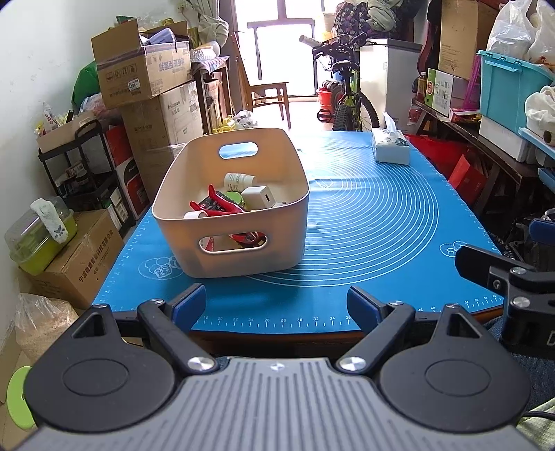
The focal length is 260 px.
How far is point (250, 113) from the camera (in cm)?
197.0
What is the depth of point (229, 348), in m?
0.284
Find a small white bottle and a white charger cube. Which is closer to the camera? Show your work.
Small white bottle: pixel (237, 180), depth: about 49.6 cm
White charger cube: pixel (258, 198), depth: about 39.3 cm
Compare the depths: 39.3 < 49.6
Closer: white charger cube
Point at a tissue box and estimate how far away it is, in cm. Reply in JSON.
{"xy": [390, 145], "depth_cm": 56.0}
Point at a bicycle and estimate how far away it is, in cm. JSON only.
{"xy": [347, 94], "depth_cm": 110.3}
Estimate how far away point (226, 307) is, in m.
0.309
